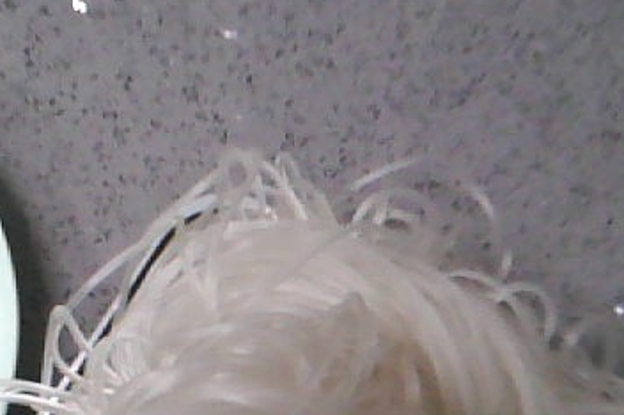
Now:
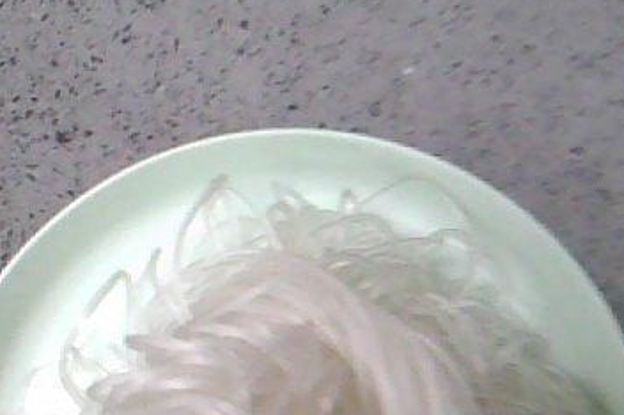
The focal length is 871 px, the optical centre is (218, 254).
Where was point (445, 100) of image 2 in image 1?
out of view
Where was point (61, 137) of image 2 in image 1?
out of view
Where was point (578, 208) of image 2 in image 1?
out of view
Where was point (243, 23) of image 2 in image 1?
out of view
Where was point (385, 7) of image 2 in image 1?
out of view
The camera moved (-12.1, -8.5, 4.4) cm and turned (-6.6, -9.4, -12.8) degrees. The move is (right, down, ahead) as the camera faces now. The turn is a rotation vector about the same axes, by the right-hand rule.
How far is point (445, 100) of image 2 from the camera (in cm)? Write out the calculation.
Same point in image 1: out of view, so can't triangulate
Depth: about 25.6 cm
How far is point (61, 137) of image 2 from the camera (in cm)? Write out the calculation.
Same point in image 1: out of view, so can't triangulate
Depth: about 26.7 cm
